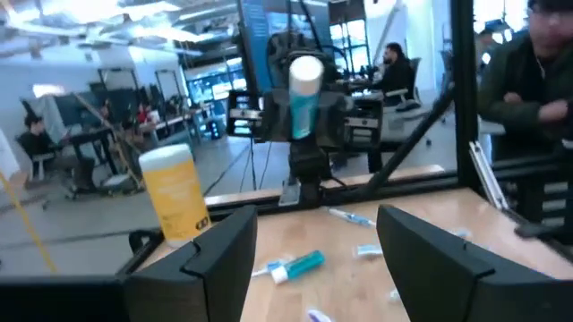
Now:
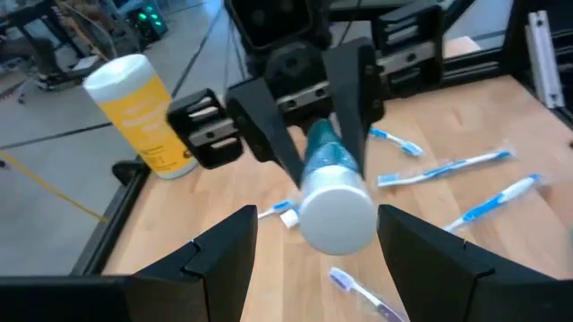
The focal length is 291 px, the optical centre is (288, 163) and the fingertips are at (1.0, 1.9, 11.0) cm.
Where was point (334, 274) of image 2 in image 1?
[312, 313]
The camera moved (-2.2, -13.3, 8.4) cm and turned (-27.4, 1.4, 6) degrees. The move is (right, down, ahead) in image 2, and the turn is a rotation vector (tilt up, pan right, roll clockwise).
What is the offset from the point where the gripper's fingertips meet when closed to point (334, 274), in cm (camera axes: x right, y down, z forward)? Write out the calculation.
Match in image 1: (312, 313)
Lens distortion: small
With the camera's turn undone = (312, 313) rotated by (27.4, -1.4, -6) degrees = (309, 160)
Shift in y = 160 − 274 = -114 px
Pixels from centre = 160 − 163 = -3 px
Depth = (focal length × move down − pixels from centre × move ahead) / shift = (291 × (-13.3) − (-3) × 8.4) / (-114) = (-3870.3 − (-25.2)) / (-114) = -3845.1 / (-114) = 33.7 cm
Right of the camera = (x − centre x) × depth / focal length = (334 − 288) × 33.7 / 291 = 5.3 cm
Down from the camera = (y − centre y) × depth / focal length = (274 − 163) × 33.7 / 291 = 12.9 cm
From the fingertips = (right, down, depth) − fingertips = (5.3, 12.9, 33.7) − (1.0, 1.9, 11.0) = (4.3, 11.0, 22.7) cm
Is that point where the fingertips would close? no
